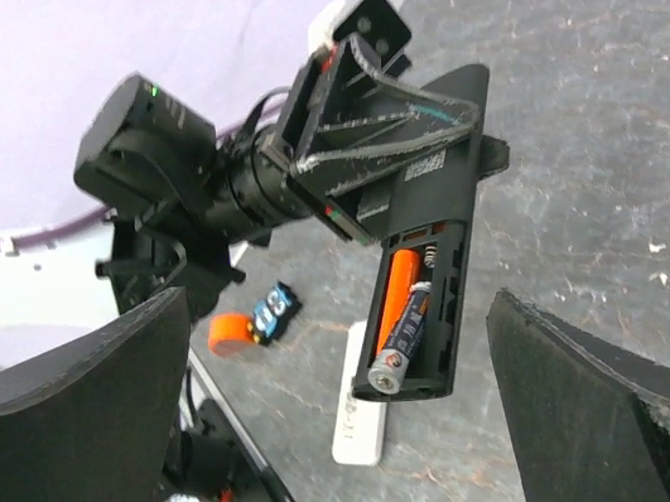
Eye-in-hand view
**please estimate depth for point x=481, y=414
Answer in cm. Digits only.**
43.2

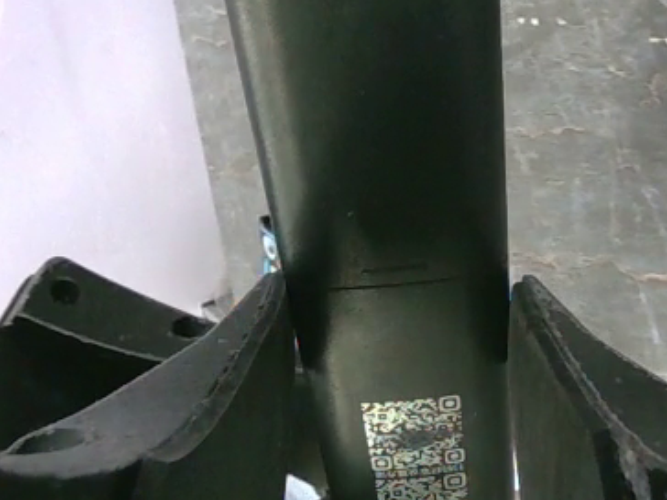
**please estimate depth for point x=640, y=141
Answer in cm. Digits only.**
26.0

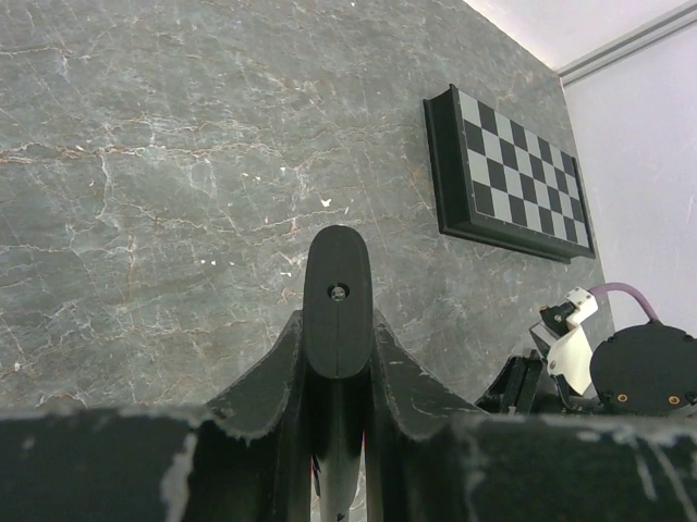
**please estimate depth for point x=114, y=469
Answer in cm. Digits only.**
3.2

